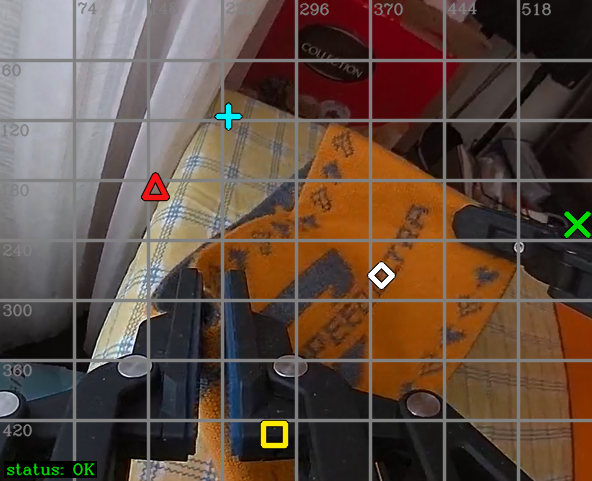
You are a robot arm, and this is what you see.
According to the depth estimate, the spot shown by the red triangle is 13 inches from the camera.
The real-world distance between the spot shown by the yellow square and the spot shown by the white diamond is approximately 6 inches.
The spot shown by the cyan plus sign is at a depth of 13 inches.
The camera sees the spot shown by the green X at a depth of 33 inches.
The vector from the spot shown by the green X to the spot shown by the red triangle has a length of 37 inches.
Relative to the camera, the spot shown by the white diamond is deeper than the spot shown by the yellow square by 5 inches.
